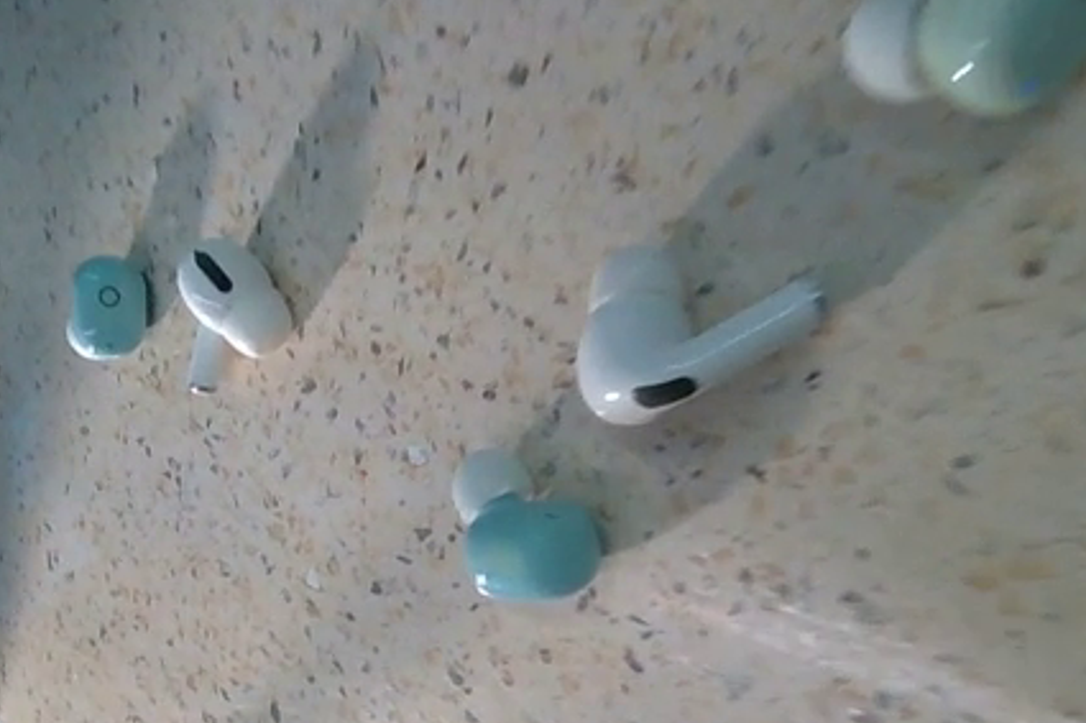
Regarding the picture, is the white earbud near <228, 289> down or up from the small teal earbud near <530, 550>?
up
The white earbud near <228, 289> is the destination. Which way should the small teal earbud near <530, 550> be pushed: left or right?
left
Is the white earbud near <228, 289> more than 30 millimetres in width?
no
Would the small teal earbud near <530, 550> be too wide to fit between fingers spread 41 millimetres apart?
no
